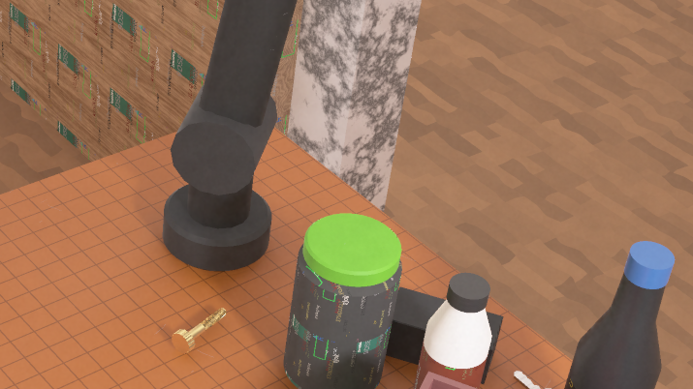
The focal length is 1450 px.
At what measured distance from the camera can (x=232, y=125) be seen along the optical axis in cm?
117.7

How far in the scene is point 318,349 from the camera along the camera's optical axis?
43.81 inches

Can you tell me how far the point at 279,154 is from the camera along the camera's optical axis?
141.1 cm

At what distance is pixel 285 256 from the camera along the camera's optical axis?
1.286 m

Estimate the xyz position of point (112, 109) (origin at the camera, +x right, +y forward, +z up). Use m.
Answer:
(-0.399, 2.480, 0.145)

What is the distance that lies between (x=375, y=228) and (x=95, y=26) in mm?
1428

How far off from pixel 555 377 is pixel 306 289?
0.245 meters

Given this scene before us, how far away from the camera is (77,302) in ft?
3.951

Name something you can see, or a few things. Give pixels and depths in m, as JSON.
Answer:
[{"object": "bolt", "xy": [188, 338], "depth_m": 1.162}, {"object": "jar", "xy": [342, 307], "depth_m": 1.082}, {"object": "bottle", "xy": [620, 351], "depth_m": 0.995}]

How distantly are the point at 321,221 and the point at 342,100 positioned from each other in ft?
3.152

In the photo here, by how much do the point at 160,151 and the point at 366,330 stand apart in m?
0.377

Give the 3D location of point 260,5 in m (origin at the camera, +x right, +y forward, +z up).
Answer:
(-0.066, 1.115, 0.145)

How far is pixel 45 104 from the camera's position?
2669 millimetres

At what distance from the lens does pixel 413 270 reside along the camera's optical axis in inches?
50.93

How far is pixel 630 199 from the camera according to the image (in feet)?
8.936
